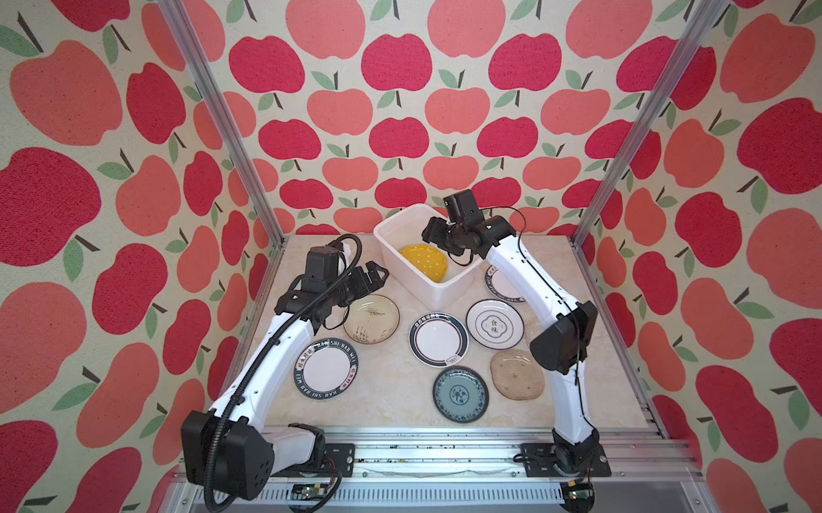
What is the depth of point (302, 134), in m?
0.96
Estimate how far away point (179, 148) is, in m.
0.74
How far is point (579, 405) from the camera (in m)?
0.61
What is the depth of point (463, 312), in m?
1.02
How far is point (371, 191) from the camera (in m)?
1.11
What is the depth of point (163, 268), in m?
0.70
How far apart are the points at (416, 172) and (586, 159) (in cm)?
54.9
